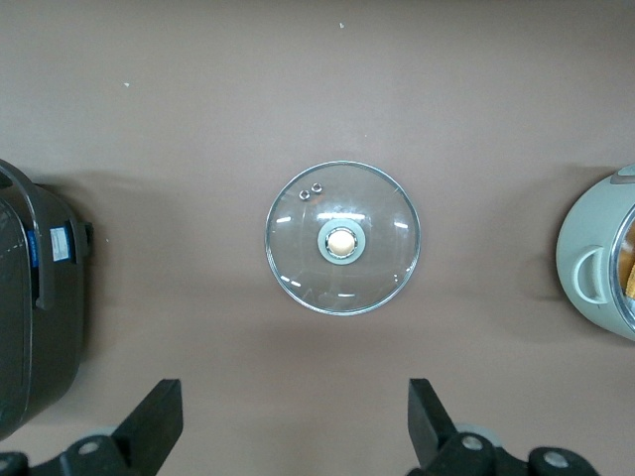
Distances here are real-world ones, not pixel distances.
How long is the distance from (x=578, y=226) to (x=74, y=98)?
76.8cm

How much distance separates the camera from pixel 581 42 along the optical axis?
0.56m

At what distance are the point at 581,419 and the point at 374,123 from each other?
1.877 feet

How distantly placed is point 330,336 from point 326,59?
426 mm

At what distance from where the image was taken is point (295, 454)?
0.63 metres

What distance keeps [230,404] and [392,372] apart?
27.0 cm

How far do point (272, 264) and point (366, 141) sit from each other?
9.38 inches

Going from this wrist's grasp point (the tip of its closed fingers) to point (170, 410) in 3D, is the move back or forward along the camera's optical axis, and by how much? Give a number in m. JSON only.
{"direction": "back", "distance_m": 0.025}

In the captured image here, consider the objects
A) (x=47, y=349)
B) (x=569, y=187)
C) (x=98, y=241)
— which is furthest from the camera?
(x=98, y=241)

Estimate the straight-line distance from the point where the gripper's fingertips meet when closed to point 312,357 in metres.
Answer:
0.47

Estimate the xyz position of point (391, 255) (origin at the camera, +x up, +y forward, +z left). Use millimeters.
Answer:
(-20, 598, -110)

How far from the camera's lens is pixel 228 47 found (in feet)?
1.90

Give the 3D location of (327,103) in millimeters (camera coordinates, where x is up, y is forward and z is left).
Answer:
(209, 579, -11)

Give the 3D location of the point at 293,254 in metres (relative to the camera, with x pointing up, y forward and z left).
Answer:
(-0.019, 0.604, 0.043)

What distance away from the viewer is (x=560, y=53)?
0.56 m

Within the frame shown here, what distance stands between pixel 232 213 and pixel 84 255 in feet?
0.76

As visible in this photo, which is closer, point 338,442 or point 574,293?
point 574,293

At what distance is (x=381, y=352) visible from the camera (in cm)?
61.2

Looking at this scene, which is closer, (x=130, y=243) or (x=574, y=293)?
(x=574, y=293)

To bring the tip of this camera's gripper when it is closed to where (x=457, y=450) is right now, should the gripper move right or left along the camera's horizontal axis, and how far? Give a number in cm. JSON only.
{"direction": "right", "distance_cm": 4.7}

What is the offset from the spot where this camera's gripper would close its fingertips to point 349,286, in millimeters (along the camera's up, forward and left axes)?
(-6, 441, -56)

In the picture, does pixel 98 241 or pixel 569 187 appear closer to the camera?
pixel 569 187

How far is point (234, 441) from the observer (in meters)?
0.64

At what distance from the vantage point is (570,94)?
0.56 metres

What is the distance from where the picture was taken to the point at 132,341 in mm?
629

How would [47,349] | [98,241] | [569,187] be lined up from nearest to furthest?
[47,349], [569,187], [98,241]

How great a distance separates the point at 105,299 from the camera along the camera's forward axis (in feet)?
2.05
